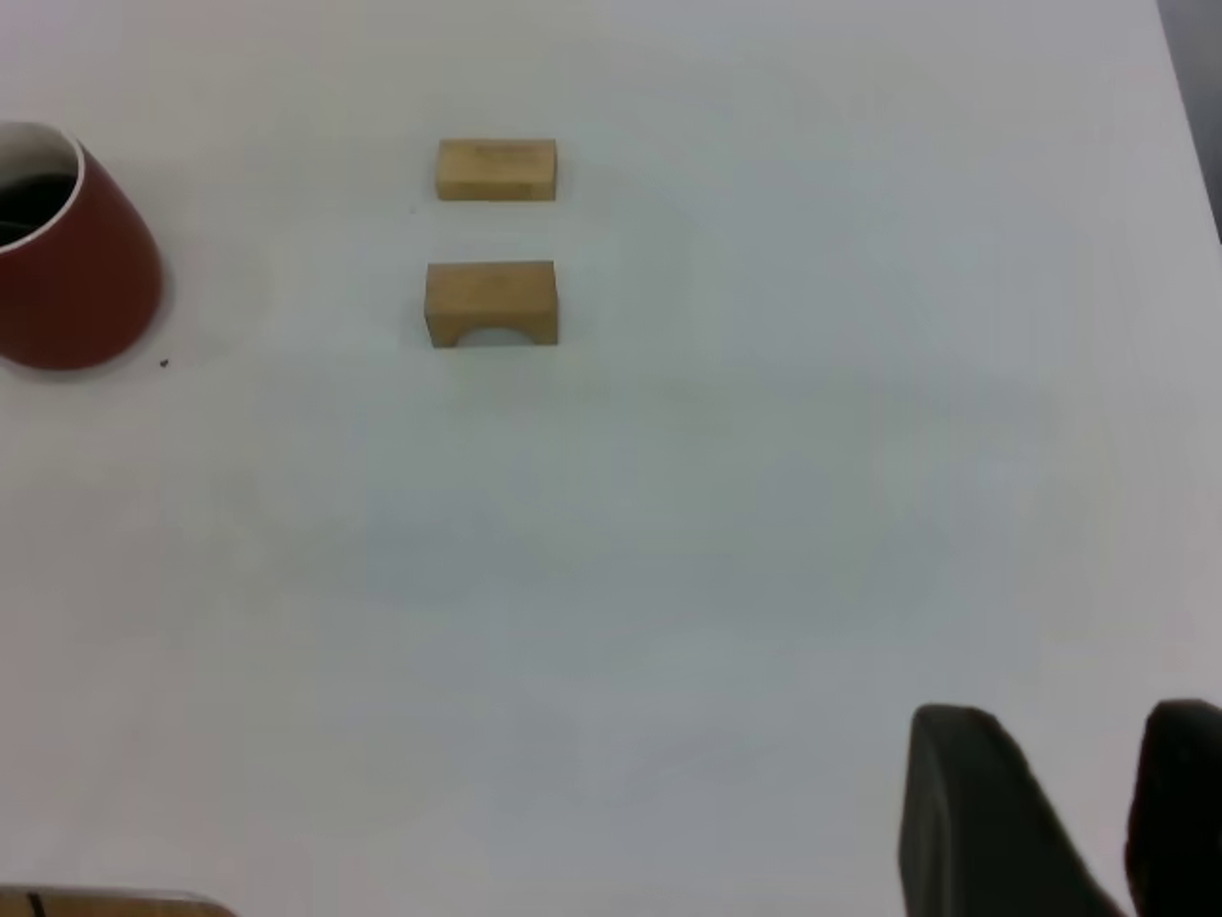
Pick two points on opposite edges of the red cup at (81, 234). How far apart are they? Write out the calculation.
Physical size ≈ 10.4 cm
Opposite edges: (81, 146), (81, 367)
Apparent size = 367 - 146 = 221 px
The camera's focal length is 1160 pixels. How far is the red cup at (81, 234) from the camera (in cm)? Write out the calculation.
Depth = focal length * physical size / apparent size = 1160 * 10.4 / 221 = 54.6 cm
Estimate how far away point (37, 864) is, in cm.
45.0
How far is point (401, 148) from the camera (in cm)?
61.5
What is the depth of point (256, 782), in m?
0.464
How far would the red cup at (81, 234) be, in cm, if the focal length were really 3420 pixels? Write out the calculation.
Depth = focal length * physical size / apparent size = 3420 * 10.4 / 221 = 160.9 cm
